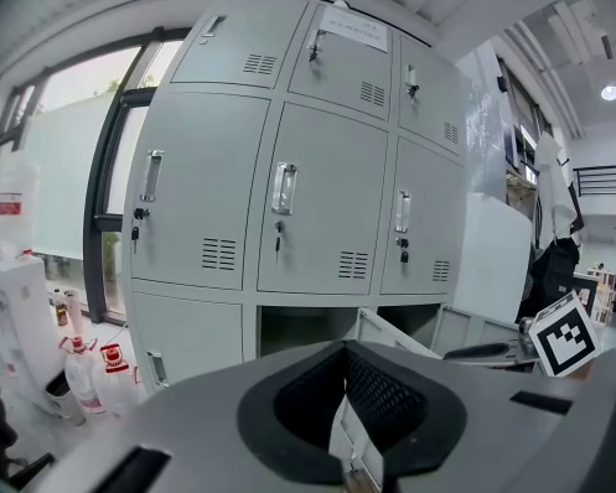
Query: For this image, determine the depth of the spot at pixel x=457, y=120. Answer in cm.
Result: 44.1cm
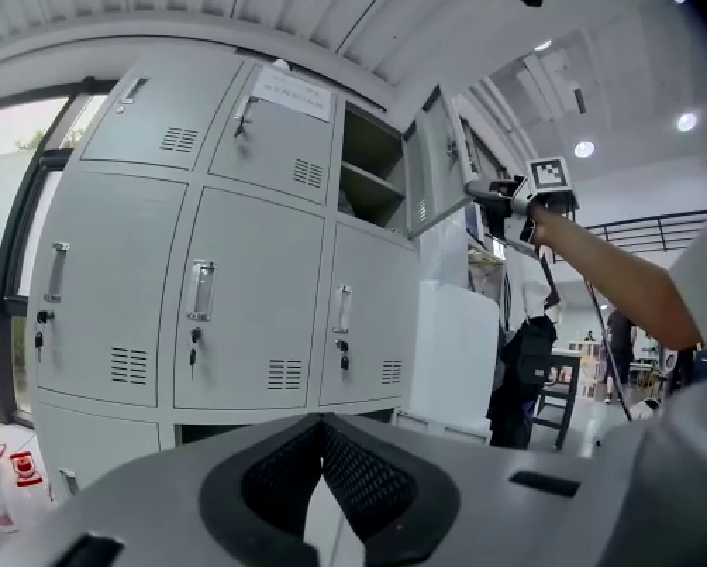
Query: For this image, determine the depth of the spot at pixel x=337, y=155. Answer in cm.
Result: 53.0cm
